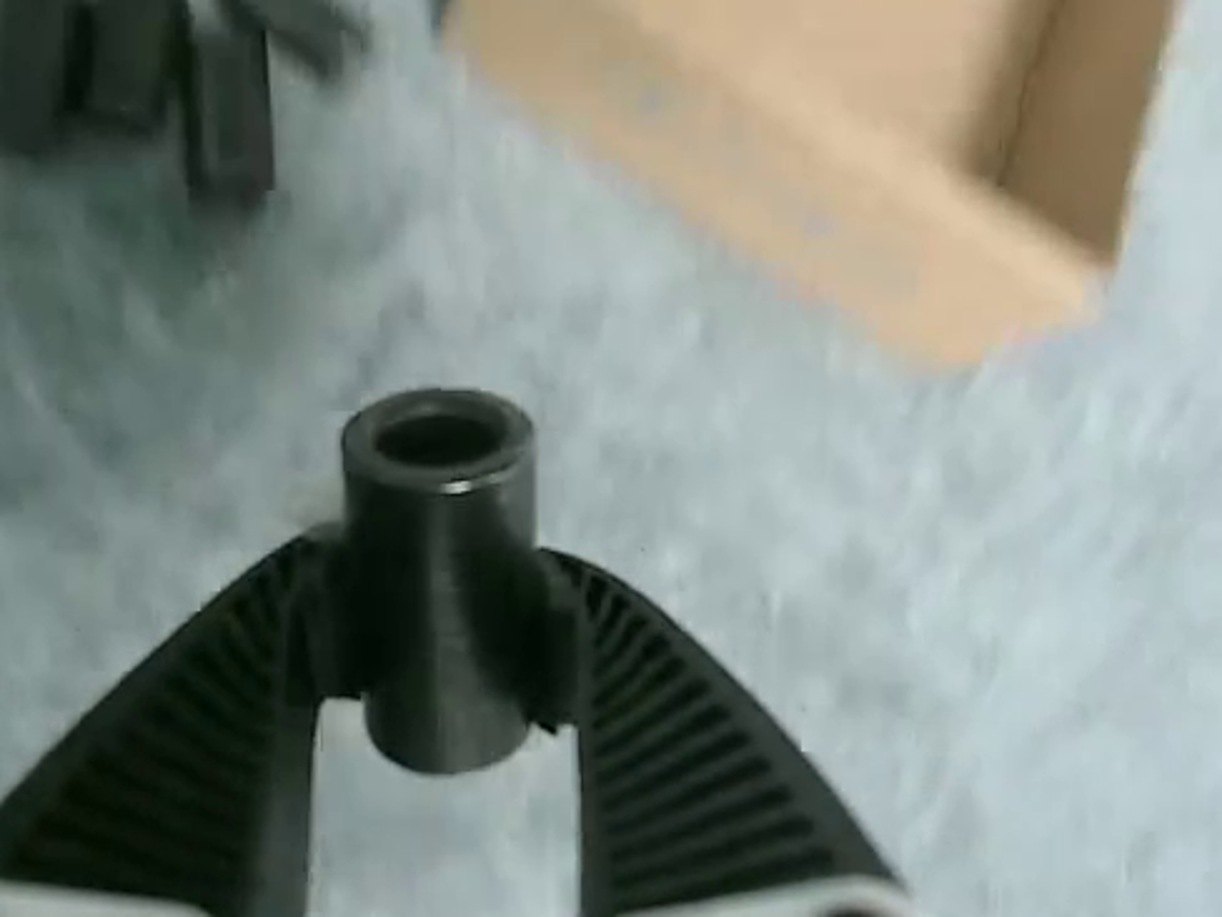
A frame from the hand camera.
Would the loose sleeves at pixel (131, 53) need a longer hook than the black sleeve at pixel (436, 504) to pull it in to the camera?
yes

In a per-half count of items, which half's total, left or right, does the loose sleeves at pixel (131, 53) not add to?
right

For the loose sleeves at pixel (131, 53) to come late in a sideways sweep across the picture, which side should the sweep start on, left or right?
right

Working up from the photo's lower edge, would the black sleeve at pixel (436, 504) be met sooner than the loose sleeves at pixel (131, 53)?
yes

